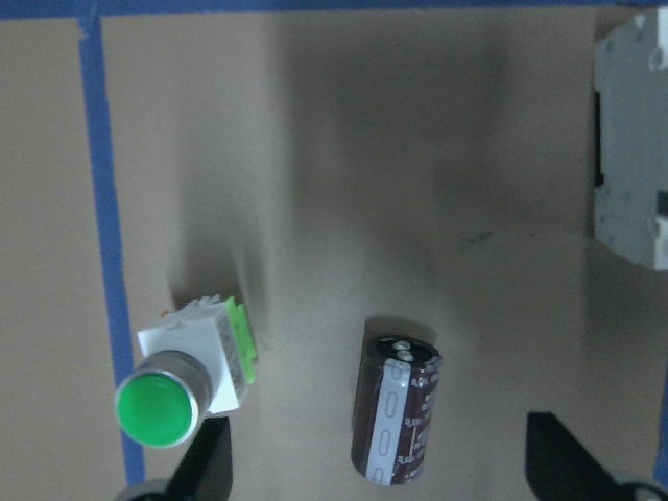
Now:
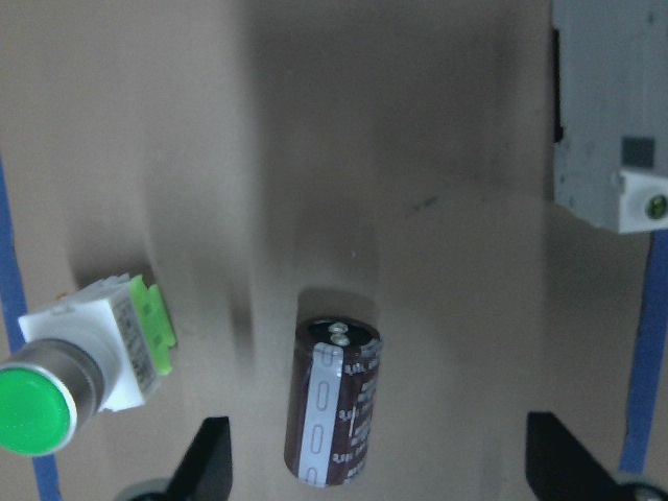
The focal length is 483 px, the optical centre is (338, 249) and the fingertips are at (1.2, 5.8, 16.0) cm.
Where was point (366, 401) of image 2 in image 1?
[428, 410]
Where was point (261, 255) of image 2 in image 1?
[333, 281]
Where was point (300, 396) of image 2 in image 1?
[369, 404]
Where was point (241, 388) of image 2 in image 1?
[311, 397]
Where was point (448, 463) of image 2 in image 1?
[495, 469]
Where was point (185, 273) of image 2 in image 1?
[267, 295]
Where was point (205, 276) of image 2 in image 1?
[284, 298]
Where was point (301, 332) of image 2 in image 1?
[370, 348]
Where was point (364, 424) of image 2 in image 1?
[425, 430]
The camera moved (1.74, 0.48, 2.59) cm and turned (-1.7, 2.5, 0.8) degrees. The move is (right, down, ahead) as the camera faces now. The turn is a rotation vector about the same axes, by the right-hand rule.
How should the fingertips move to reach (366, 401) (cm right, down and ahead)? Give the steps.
Same point in image 1: (428, 410)
Lens distortion: small
Corrected for the turn = (428, 410) rotated by (1.7, -2.5, -0.8) degrees = (408, 392)
Disparity in x = 408 - 366 = 42 px
Pixels from centre = 408 - 338 = 70 px
Depth = (focal length · move right - pixels from centre · move ahead) / disparity = (483 · 1.74 - 70 · 2.59) / 42 = (840.42 - 181.3) / 42 = 659.12 / 42 = 15.7 cm
Right of the camera = (x - centre x) · depth / focal length = (366 - 338) · 15.7 / 483 = 0.9 cm
Down from the camera = (y - centre y) · depth / focal length = (401 - 249) · 15.7 / 483 = 4.9 cm
Offset = (right, down, depth) - fingertips = (0.9, 4.9, 15.7) - (1.2, 5.8, 16.0) = (-0.3, -0.9, -0.3) cm
Between the fingers? yes
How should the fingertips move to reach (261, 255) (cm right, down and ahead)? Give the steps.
Same point in image 1: (333, 281)
Lens distortion: small
Corrected for the turn = (333, 281) rotated by (1.7, -2.5, -0.8) degrees = (312, 267)
Disparity in x = 312 - 261 = 51 px
Pixels from centre = 312 - 338 = -26 px
Depth = (focal length · move right - pixels from centre · move ahead) / disparity = (483 · 1.74 - (-26) · 2.59) / 51 = (840.42 - (-67.34)) / 51 = 907.76 / 51 = 17.8 cm
Right of the camera = (x - centre x) · depth / focal length = (261 - 338) · 17.8 / 483 = -2.8 cm
Down from the camera = (y - centre y) · depth / focal length = (255 - 249) · 17.8 / 483 = 0.2 cm
Offset = (right, down, depth) - fingertips = (-2.8, 0.2, 17.8) - (1.2, 5.8, 16.0) = (-4.0, -5.6, 1.8) cm
Between the fingers? no
